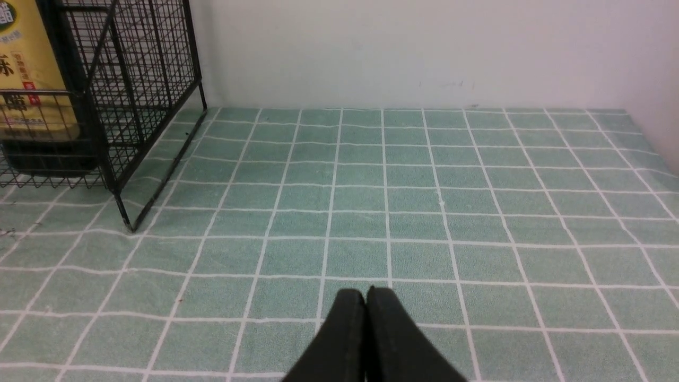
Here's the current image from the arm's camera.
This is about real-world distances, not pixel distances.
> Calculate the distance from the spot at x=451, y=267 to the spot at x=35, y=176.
38 cm.
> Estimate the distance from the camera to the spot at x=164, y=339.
31 cm.
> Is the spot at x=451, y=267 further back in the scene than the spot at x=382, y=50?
No.
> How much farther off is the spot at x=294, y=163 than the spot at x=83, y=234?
9 cm.
